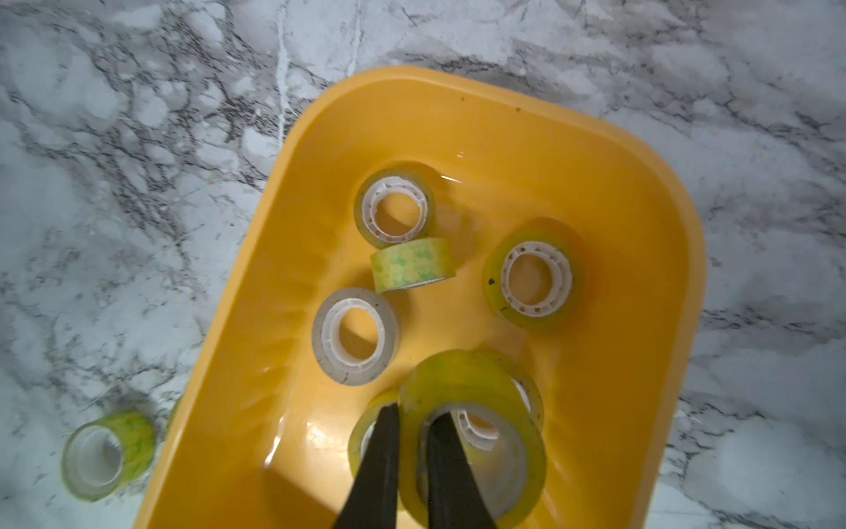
Operator: Figure out the length of the yellowish-green roll @ x=415, y=263. Tell me briefly.
Robot: It comes to about 0.042 m.
Operator: How far is the yellowish-green roll @ x=415, y=263 from me, looking through this camera? Tell me briefly.
Robot: Roughly 0.148 m.
Operator: I want to know how far the yellow box is from the camera. Tell me briefly.
Robot: Its depth is about 0.141 m.
Operator: How far is the yellow box @ x=515, y=158 to the yellowish-green roll @ x=415, y=263? Tell me briefly.
Robot: About 0.067 m.
